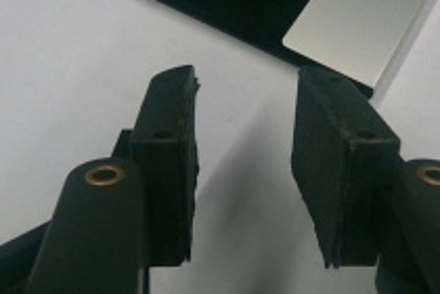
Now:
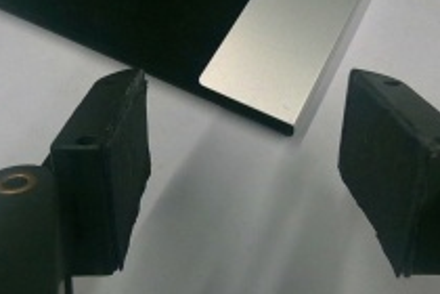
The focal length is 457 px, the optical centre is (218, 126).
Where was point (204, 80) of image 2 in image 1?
[287, 43]
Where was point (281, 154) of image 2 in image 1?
hidden
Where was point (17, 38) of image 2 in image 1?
out of view
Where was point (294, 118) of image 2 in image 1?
[373, 83]
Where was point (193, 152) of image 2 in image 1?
[276, 109]
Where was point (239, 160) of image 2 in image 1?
hidden
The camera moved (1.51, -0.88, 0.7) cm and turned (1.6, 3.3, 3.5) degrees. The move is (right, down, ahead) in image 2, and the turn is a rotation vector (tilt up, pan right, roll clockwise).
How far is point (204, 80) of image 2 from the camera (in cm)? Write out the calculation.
In image 1: (287, 43)
Lens distortion: small
Without the rotation = (287, 43) rotated by (-1.6, -3.3, -3.5) degrees = (255, 53)
Parallax in x = 255 - 204 = 51 px
Pixels from centre = 255 - 218 = 37 px
Depth = (focal length × move right - pixels from centre × move ahead) / parallax = (457 × 1.51 - 37 × 0.7) / 51 = (690.07 - 25.9) / 51 = 664.17 / 51 = 13.0 cm
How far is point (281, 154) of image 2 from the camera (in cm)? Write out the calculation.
In image 1: hidden, so can't triangulate
Depth ≈ 12.1 cm
